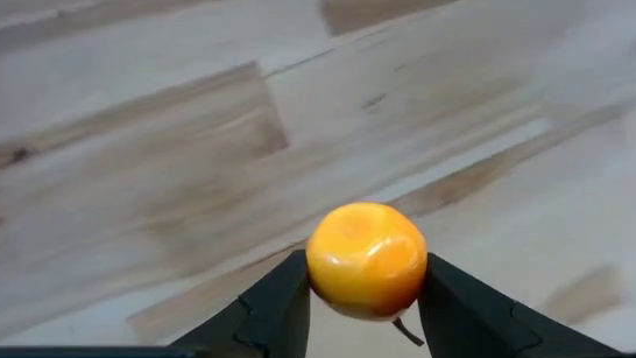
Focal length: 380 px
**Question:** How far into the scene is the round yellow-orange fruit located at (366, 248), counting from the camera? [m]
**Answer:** 0.091 m

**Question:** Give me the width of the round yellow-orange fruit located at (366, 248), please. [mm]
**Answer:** 29 mm

